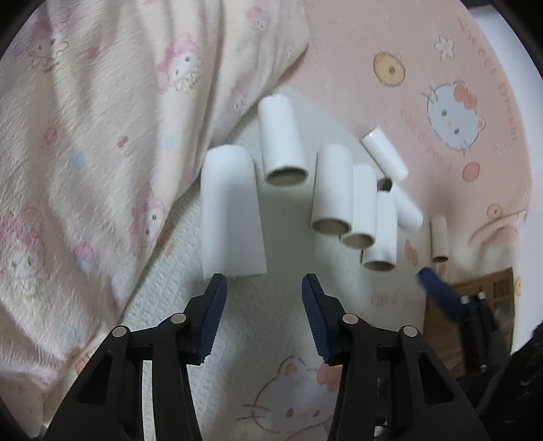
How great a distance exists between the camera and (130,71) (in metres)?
0.076

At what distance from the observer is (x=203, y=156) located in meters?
0.154

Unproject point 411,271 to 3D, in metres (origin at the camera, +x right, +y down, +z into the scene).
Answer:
(0.248, 0.080, 0.296)

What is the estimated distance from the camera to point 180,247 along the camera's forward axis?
0.156 meters

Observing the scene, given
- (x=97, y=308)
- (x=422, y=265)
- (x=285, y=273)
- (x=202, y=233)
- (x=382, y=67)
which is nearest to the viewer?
(x=97, y=308)

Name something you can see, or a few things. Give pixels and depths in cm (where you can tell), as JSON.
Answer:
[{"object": "folded pink-patterned blanket", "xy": [100, 152], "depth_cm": 8.2}, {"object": "lone tube", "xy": [439, 239], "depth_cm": 34.7}, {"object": "cardboard box", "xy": [496, 288]}]

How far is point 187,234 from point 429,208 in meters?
0.514

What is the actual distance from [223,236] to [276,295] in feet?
0.257

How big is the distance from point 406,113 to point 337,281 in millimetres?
355

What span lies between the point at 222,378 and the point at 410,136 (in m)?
0.495

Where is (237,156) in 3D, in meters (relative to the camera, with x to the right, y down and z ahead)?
(-0.025, -0.055, 0.160)

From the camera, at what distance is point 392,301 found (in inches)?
10.00

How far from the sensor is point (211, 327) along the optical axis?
0.085 m

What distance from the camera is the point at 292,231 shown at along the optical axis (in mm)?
209

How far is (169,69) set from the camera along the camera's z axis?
95mm

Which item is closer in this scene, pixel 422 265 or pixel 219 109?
pixel 219 109

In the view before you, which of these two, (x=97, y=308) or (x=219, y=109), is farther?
(x=219, y=109)

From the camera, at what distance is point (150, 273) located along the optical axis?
0.456ft
